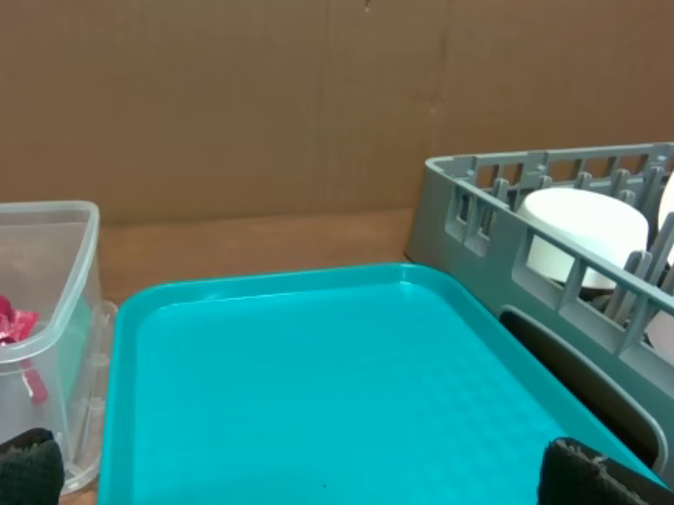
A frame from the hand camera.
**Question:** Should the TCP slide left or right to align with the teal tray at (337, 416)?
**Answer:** right

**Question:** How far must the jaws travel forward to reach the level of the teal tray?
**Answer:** 18.6 cm

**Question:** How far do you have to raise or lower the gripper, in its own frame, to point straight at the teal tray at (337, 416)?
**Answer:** down by 15.3 cm

